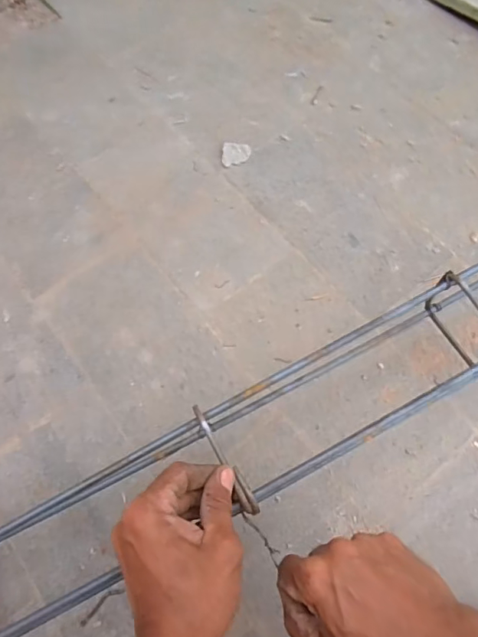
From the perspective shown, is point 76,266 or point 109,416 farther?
point 76,266

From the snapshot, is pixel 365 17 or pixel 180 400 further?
pixel 365 17

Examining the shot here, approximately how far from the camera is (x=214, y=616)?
11.64 inches

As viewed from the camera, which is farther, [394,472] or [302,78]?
[302,78]

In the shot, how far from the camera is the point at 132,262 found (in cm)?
61.5

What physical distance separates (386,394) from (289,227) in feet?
0.804

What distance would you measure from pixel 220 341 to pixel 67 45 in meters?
0.589

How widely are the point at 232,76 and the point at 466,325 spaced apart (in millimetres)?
507

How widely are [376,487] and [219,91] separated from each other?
601 millimetres

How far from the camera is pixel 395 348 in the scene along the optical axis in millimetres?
560

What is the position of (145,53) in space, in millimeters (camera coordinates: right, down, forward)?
(-150, -428, 770)

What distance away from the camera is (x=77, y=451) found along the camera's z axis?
524mm

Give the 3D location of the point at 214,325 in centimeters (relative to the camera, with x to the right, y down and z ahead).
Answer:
(-2.9, 0.8, 57.7)

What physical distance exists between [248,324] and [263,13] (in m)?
0.559

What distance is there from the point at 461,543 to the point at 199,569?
0.310m

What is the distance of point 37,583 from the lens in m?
0.469

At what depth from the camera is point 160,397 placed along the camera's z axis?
54.4 cm

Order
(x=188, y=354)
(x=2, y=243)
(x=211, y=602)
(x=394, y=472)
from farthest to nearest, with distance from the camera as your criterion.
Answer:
(x=2, y=243), (x=188, y=354), (x=394, y=472), (x=211, y=602)

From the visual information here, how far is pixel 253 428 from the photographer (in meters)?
0.526

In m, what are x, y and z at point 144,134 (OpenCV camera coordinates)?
(-0.138, -0.269, 0.697)

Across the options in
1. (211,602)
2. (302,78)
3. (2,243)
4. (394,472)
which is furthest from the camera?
(302,78)

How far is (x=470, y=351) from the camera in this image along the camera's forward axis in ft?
1.821

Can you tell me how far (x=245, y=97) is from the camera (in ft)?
2.393
